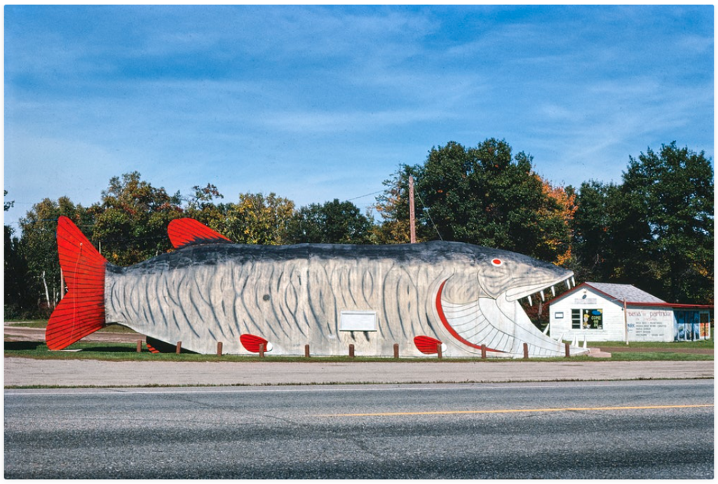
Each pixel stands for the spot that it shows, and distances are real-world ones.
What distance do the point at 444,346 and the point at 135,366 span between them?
10245 millimetres

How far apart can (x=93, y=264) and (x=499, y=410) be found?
17470mm

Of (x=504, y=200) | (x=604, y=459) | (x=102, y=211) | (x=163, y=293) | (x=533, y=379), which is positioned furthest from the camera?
(x=102, y=211)

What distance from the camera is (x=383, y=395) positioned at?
1111 centimetres

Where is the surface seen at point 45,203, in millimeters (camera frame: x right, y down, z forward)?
(-34880, -4336, 77562)

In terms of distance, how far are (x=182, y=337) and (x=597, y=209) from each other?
151 feet

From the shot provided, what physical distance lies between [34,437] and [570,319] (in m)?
38.5

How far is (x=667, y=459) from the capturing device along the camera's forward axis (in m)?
6.87

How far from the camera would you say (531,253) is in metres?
50.4

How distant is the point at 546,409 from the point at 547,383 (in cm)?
466

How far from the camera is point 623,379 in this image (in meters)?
14.6

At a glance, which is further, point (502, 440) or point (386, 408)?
point (386, 408)

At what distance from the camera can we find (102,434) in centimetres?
771

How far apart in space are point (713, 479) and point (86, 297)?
20661 millimetres

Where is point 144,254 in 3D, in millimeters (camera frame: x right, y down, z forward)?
(-17152, 1035, 55562)

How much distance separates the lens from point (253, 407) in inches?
380

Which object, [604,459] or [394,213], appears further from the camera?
[394,213]

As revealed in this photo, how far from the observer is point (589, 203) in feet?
201

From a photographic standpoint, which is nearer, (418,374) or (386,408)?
(386,408)

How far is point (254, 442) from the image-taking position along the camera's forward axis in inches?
290

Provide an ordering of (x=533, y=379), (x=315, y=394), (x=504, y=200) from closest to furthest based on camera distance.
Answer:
(x=315, y=394), (x=533, y=379), (x=504, y=200)

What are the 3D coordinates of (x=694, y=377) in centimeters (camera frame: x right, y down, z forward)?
(725, 293, 1505)

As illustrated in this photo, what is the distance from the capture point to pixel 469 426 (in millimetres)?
8258
